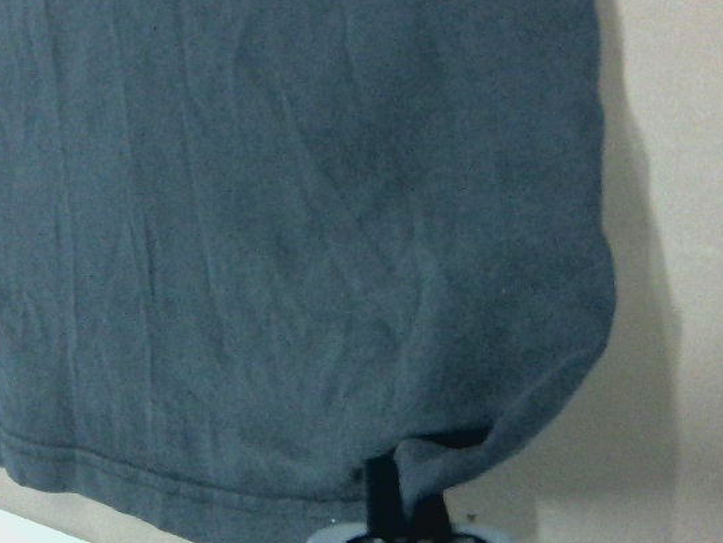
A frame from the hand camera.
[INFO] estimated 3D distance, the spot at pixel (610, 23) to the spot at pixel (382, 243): 0.08 meters
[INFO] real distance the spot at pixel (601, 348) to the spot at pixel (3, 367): 0.26 meters
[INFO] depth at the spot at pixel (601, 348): 0.15 meters
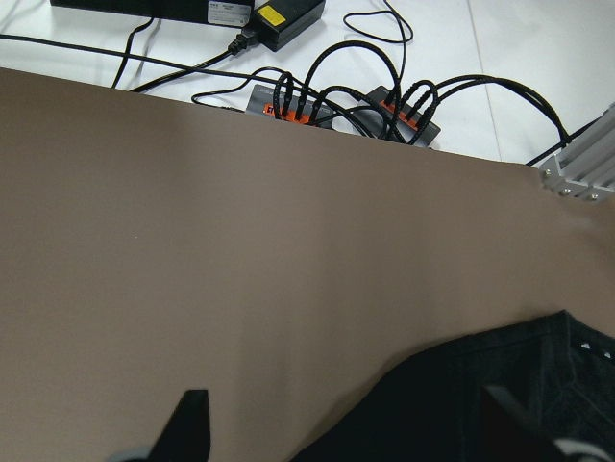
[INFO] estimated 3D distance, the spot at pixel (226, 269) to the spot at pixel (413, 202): 0.17 meters
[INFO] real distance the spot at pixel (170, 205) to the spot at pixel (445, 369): 0.23 meters
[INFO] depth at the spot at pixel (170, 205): 0.33 meters
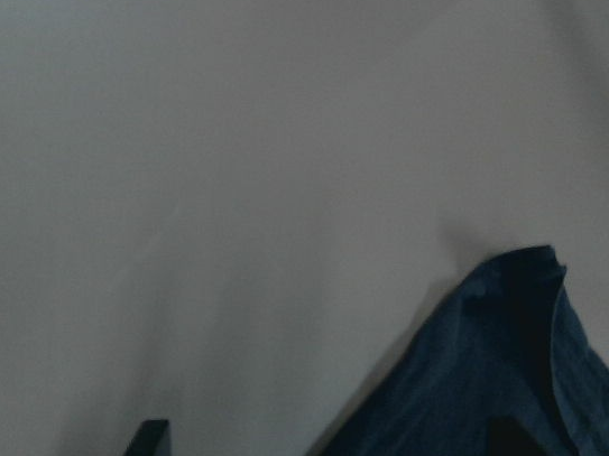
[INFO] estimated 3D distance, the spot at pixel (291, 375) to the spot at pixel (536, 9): 0.45 meters
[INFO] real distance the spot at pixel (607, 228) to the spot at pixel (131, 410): 0.39 meters
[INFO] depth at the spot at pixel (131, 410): 0.18 meters
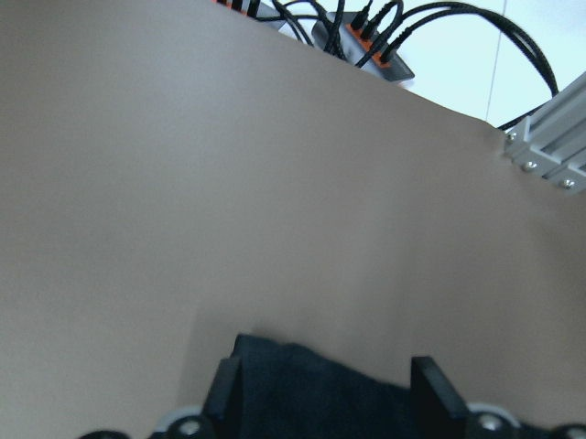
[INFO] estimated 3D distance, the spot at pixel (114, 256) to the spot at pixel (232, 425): 0.12 meters
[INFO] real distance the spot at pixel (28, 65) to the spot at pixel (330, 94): 0.18 meters
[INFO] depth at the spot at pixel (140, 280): 0.21 meters
